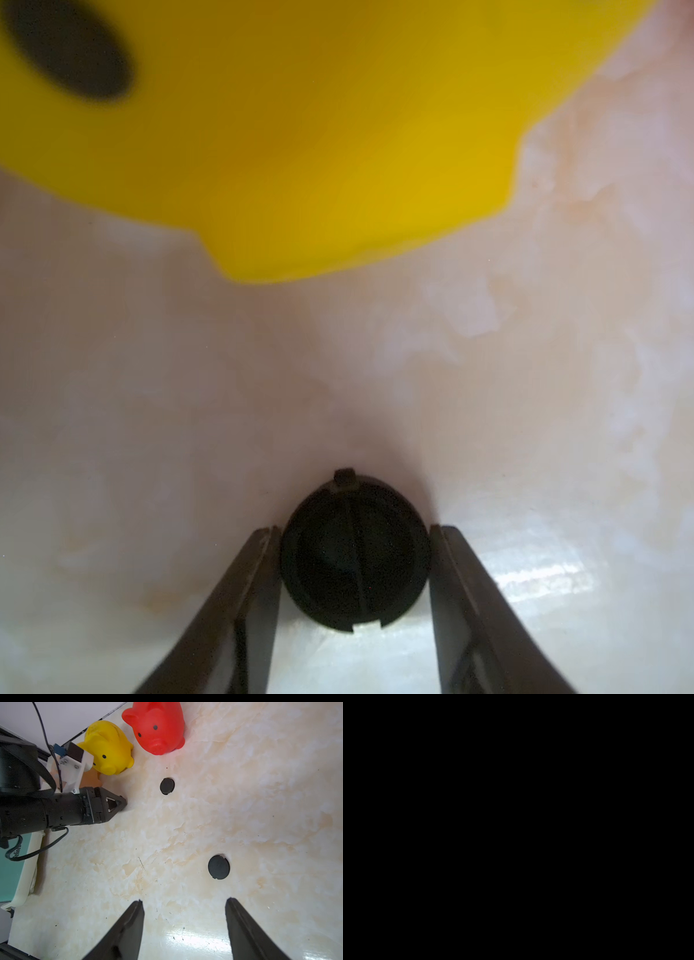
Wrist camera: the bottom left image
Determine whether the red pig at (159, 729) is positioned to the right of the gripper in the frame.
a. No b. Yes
a

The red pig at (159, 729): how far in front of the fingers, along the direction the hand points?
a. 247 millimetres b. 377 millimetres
a

